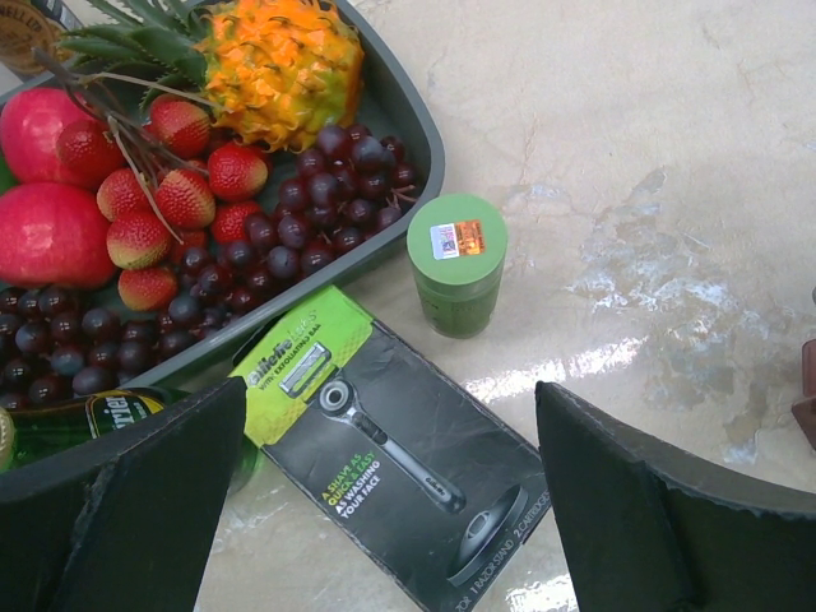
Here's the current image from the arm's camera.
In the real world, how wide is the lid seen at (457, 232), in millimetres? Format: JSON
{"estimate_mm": 47}
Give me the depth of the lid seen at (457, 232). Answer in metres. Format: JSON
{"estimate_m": 0.243}
